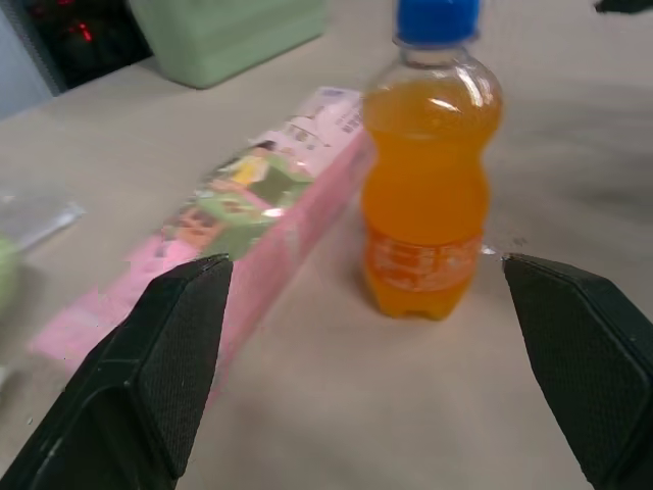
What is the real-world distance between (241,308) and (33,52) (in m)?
0.643

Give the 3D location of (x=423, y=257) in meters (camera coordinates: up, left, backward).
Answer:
(-0.005, -0.042, -0.172)

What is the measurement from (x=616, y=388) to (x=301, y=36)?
583mm

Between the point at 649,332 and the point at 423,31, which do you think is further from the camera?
the point at 423,31

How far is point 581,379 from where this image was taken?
0.071 m

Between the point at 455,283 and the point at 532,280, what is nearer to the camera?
the point at 532,280

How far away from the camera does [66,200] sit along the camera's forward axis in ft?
1.071

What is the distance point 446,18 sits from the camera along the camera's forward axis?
0.389 ft

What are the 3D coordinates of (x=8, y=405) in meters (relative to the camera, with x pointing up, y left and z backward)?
(-0.079, 0.157, -0.195)

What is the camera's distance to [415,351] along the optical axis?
0.661 feet

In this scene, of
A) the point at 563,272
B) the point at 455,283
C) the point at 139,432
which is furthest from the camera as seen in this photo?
the point at 455,283

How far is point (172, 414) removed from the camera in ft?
0.220

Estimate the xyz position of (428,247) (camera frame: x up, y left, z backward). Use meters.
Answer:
(0.000, -0.042, -0.169)

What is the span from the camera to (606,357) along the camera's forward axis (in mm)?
64

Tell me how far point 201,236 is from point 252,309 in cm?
4.9

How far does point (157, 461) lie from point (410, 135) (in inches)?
4.79

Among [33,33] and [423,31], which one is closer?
[423,31]

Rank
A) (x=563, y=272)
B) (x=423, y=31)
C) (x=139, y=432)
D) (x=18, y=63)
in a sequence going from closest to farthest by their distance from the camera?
(x=139, y=432), (x=563, y=272), (x=423, y=31), (x=18, y=63)

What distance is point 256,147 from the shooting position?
9.87 inches

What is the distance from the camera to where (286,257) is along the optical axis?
0.775ft

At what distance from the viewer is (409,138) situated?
0.468 ft

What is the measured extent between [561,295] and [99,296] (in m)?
0.180
